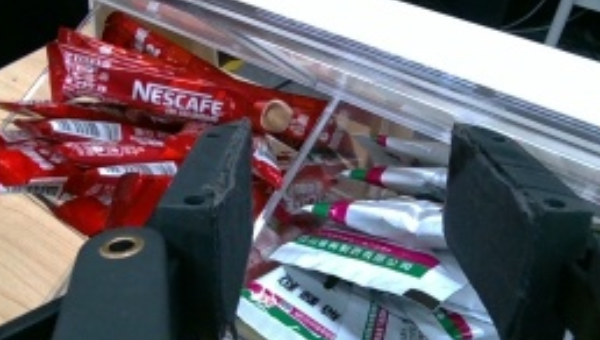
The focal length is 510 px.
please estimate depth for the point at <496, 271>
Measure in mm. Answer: Close to 87 mm.
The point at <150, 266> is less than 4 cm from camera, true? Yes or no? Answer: no
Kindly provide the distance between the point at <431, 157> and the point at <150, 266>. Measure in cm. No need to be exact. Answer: That's roughly 14 cm.
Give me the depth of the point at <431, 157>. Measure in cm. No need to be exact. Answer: About 19 cm.
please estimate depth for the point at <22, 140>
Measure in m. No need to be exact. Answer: About 0.21 m from the camera.
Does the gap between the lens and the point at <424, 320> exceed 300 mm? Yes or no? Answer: no
